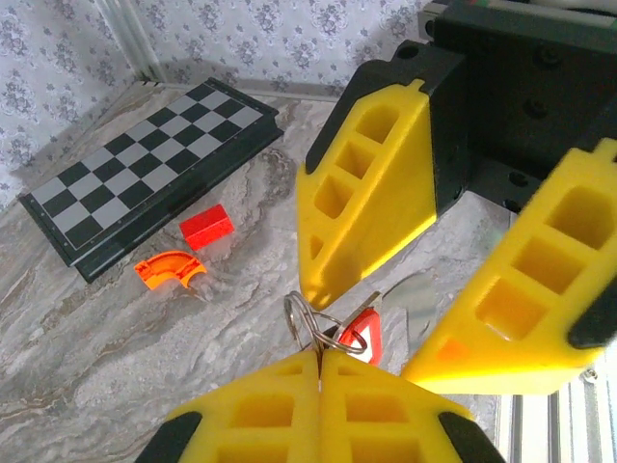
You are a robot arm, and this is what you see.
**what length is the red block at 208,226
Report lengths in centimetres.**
6 cm

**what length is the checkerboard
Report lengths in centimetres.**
35 cm

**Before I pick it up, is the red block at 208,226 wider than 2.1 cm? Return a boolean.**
True

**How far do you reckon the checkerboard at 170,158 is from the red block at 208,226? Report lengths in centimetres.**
14 cm

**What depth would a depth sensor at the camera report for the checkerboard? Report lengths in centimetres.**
55 cm

